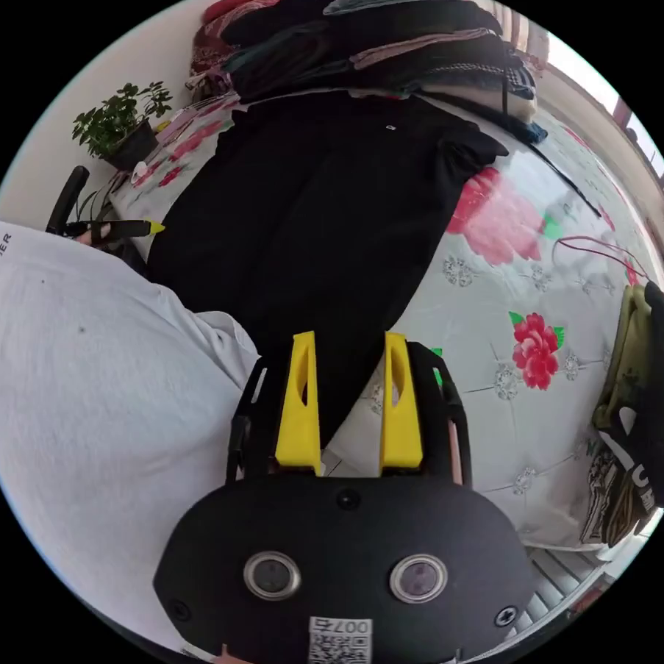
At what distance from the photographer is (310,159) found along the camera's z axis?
0.234 meters

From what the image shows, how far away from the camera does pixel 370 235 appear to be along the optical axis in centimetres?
19.6

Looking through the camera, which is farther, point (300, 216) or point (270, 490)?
point (300, 216)

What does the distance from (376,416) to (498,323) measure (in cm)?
14.9

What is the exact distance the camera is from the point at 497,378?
15.3cm

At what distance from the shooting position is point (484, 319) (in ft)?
0.545

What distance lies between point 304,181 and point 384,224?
0.123 m

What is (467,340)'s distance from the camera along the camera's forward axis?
16.5cm

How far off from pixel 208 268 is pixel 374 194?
21.5cm

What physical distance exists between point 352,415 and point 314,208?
0.716 feet

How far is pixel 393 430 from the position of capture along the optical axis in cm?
6.5

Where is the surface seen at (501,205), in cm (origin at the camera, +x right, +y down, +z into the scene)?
(21.9, -17.0, 18.8)

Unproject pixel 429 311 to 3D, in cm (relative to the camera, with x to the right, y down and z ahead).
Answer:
(8.8, -1.9, 17.6)

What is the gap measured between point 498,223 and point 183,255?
0.410 m

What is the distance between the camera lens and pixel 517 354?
15.4 centimetres

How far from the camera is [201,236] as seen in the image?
0.777 feet

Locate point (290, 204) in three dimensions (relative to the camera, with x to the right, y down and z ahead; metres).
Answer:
(-0.050, -0.152, 0.220)

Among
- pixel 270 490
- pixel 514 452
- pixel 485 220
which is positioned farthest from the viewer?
pixel 485 220

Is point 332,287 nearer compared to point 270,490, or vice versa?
point 270,490

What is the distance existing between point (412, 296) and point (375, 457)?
0.480 feet

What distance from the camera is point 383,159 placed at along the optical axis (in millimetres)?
217

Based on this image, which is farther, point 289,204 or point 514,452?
point 289,204

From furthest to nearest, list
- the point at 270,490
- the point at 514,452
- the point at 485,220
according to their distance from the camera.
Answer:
the point at 485,220 → the point at 514,452 → the point at 270,490
